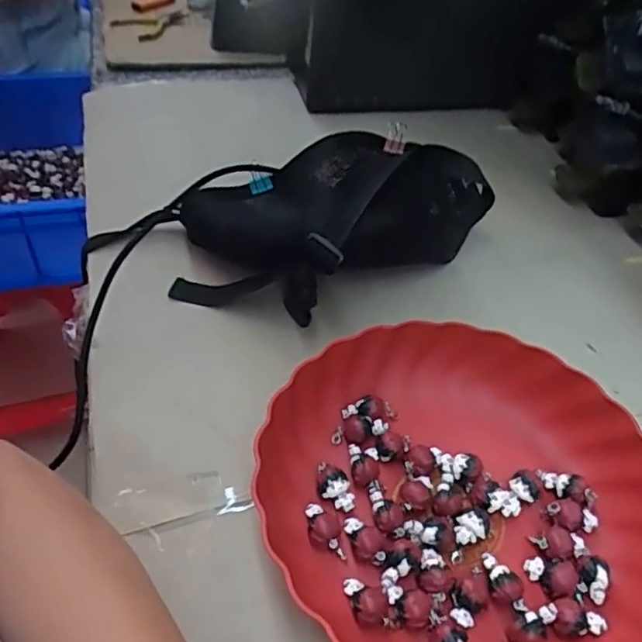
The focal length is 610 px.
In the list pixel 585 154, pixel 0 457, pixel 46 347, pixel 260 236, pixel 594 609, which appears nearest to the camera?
pixel 0 457

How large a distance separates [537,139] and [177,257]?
1.645 feet

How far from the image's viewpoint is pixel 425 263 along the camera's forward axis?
0.570 metres

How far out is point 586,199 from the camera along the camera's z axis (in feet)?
2.231

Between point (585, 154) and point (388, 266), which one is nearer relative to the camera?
point (388, 266)

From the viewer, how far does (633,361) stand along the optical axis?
0.510 metres

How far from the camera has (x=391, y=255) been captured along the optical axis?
55.0cm

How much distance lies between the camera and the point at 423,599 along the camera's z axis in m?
0.334

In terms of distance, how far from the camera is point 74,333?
51.5cm

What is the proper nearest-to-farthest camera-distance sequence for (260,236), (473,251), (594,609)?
(594,609) < (260,236) < (473,251)

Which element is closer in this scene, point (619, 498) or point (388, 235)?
point (619, 498)

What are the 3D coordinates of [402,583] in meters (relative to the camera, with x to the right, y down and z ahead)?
(0.047, 0.152, 0.353)

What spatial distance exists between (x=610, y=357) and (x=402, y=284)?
0.615 feet

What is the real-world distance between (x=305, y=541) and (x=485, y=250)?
0.326m

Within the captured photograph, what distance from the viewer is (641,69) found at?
1.929 feet

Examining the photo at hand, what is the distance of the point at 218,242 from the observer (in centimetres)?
53.7

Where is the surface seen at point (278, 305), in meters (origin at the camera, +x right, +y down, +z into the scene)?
(-0.035, -0.013, 0.508)

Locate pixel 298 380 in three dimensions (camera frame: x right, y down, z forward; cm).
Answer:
(-1.5, 3.9, 40.1)

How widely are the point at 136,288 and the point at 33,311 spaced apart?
102.9 cm

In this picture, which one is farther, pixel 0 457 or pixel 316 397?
pixel 316 397

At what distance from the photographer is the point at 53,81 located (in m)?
0.921

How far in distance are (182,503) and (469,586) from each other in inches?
7.11

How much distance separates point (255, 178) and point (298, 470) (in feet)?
0.872
